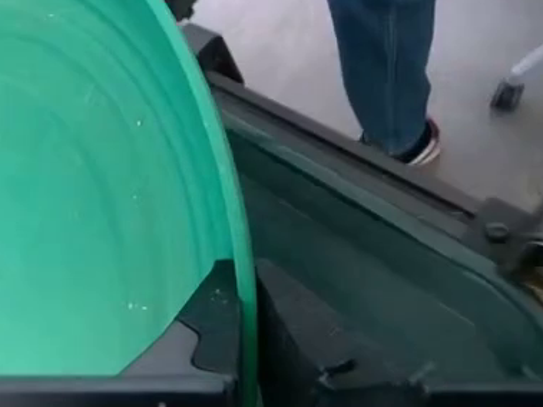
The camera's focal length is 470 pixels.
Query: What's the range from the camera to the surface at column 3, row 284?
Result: Around 0.138 m.
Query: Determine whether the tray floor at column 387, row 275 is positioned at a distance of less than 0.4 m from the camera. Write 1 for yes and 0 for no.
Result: 1
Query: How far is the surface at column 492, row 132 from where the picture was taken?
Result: Around 0.877 m.
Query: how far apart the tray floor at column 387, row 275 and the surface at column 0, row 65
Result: Around 0.168 m.
